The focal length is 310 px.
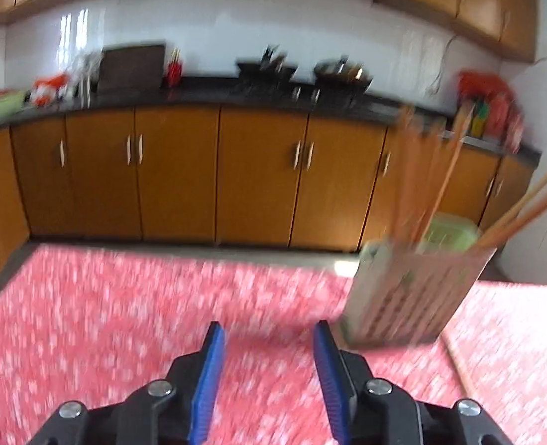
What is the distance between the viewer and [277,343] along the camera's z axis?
12.00 inches

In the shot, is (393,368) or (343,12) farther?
(343,12)

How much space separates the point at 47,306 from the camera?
0.292m

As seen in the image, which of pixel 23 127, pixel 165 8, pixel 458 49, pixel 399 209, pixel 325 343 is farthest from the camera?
pixel 458 49

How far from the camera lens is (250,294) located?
0.369 metres

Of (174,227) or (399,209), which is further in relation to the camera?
(174,227)

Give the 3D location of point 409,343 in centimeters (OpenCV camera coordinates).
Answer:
(16.0, 13.7, 31.0)

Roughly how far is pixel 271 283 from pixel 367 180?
3.809 ft

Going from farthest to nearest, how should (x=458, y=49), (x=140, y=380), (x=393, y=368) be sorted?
(x=458, y=49) > (x=393, y=368) > (x=140, y=380)

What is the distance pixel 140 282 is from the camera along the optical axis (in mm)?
360

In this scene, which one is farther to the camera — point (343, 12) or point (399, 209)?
point (343, 12)

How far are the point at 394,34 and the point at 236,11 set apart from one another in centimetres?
96.6

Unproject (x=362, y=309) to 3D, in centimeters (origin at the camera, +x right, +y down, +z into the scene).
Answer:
(8.8, 8.4, 28.2)

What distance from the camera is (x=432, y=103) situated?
1.781 metres

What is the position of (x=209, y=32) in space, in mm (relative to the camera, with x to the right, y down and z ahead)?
(-363, -1119, 1509)

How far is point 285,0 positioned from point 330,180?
1.128 metres

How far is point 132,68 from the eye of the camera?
1.489 metres

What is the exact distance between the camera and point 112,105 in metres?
1.142

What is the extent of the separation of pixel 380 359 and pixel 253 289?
0.177m

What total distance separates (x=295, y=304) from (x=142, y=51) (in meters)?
1.745

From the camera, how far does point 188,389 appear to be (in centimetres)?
7.3

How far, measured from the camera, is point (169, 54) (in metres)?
1.543

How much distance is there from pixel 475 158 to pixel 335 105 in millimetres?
823
